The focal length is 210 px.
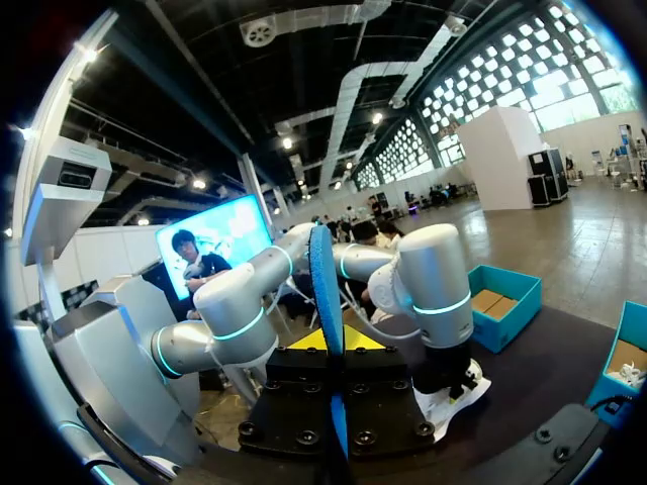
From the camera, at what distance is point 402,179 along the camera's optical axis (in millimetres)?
7711

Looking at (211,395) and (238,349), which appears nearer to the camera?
(238,349)

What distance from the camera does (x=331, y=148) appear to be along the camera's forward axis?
747.8 cm

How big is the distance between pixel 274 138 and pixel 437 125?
5.99m

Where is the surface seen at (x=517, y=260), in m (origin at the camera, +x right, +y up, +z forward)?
(2.524, -0.165, 2.208)

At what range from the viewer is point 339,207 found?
7599 millimetres

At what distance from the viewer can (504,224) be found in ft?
11.64

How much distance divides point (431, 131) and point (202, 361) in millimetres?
8821

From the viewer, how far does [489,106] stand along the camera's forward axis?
13.274 ft

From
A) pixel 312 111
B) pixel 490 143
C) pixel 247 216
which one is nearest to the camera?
pixel 247 216

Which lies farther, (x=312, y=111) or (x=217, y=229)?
(x=312, y=111)

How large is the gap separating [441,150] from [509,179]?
3327mm

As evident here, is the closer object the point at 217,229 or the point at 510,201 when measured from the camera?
the point at 217,229

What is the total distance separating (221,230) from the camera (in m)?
1.70

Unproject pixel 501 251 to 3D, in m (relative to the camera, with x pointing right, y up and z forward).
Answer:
(2.628, -0.042, 2.671)

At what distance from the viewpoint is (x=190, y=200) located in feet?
19.21

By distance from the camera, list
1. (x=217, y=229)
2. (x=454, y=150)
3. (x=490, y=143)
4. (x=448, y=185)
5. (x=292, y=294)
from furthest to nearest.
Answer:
(x=448, y=185)
(x=454, y=150)
(x=490, y=143)
(x=292, y=294)
(x=217, y=229)

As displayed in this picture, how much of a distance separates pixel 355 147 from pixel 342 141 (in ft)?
1.91

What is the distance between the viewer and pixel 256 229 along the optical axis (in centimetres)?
185.1

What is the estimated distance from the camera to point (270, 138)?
640.4cm

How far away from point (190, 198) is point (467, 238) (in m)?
8.07

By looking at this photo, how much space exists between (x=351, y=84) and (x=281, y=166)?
412.3 cm

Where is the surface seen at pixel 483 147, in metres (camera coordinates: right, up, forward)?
(4.022, 2.801, 4.359)
